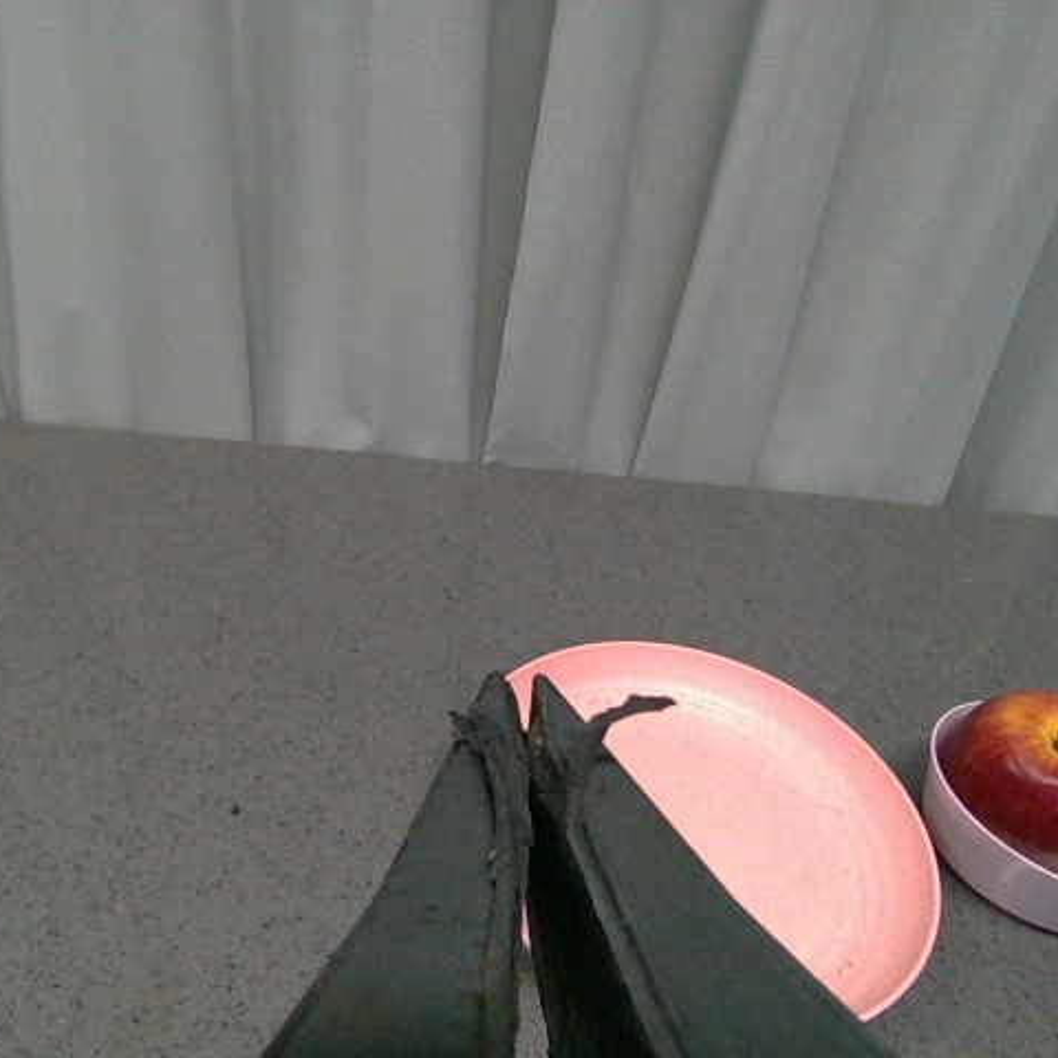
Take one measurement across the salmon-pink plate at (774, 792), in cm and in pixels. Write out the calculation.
Physical size ≈ 21.3 cm
Edges: (596, 644), (933, 942)
Size in pixels = sqrt((933 - 596)^2 + (942 - 644)^2) = 450 px
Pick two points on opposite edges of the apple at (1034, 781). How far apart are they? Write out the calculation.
Physical size ≈ 7.9 cm
Edges: (1034, 691), (1034, 858)
Size in pixels = 858 - 691 = 167 px
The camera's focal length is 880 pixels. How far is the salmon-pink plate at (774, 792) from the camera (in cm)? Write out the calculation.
Depth = focal length * physical size / size in pixels = 880 * 21.3 / 450 = 41.7 cm
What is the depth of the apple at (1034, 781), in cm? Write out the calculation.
Depth = focal length * physical size / size in pixels = 880 * 7.9 / 167 = 41.6 cm
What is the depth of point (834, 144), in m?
0.596
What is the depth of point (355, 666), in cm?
52.9
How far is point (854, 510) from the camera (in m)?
0.726
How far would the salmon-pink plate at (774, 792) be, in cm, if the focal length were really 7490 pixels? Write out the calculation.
Depth = focal length * physical size / size in pixels = 7490 * 21.3 / 450 = 354.5 cm
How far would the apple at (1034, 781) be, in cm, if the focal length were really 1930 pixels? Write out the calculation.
Depth = focal length * physical size / size in pixels = 1930 * 7.9 / 167 = 91.3 cm
